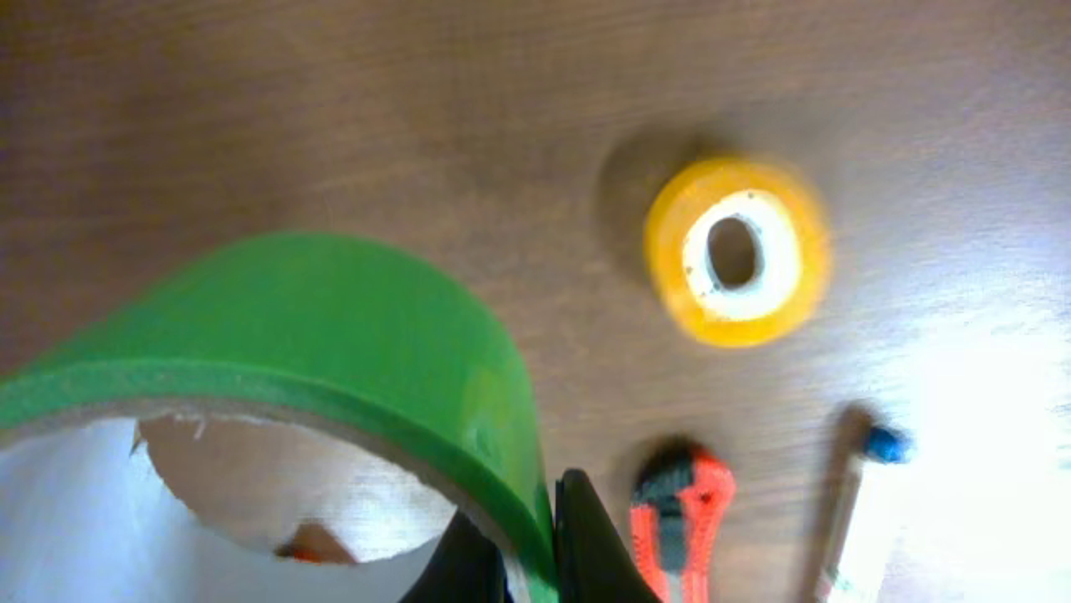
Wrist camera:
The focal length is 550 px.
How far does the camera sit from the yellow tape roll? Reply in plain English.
The z-distance from the camera to the yellow tape roll is 6.8 in.
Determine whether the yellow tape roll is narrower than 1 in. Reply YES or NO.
NO
